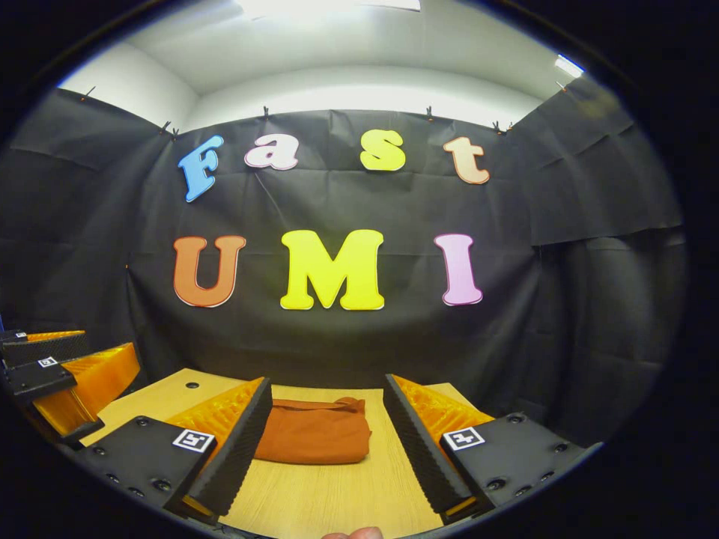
Q: The folded garment at (314, 440) or the spot at (482, 406), farther from camera?
A: the spot at (482, 406)
Q: distance camera the spot at (392, 135)
A: 37.4 inches
Q: dist the folded garment at (314, 440) to the spot at (148, 347)?
A: 32.0 inches
Q: What depth would a depth sensor at the camera report for the spot at (148, 347)?
A: 26.2 inches
Q: what's the real distance the spot at (482, 406) to the spot at (392, 135)
A: 58.2 inches
Q: The spot at (425, 192) is how far from the camera?
A: 36.3 inches
Q: please estimate depth for the spot at (183, 172)
A: 28.5 inches
